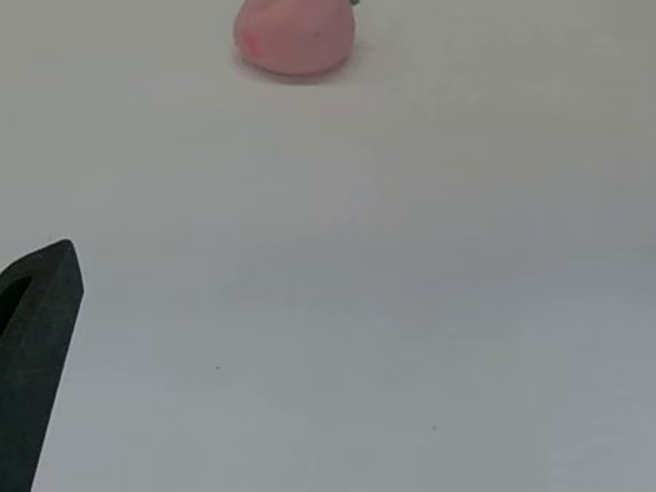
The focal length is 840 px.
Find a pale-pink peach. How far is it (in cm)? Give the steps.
Pixel: (293, 26)
Edges: (236, 17), (353, 17)
Size in pixels = 353 - 236 = 117 px
Physical size: about 5.7 cm
Depth = focal length * physical size / size in pixels = 840 * 5.7 / 117 = 40.9 cm
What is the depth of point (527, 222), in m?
0.348
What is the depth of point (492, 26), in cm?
45.2
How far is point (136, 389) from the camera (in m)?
0.287
